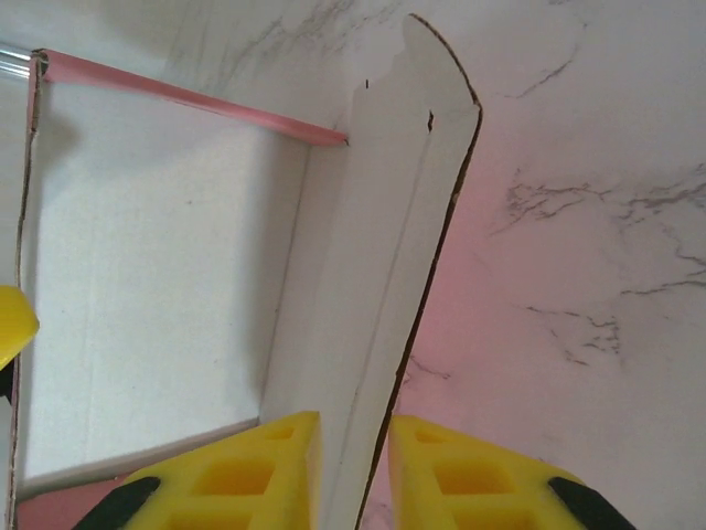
Measured from the camera, the paper box at pixel x=153, y=287 is twenty centimetres away.
The spot at pixel x=223, y=88 sits forty-one centimetres from the camera.
From the lens, the spot at pixel x=322, y=236 is about twenty-three centimetres away.
The spot at pixel x=489, y=475 is at a depth of seven centimetres.
The range from the camera to the spot at pixel x=428, y=391 is seventeen centimetres.
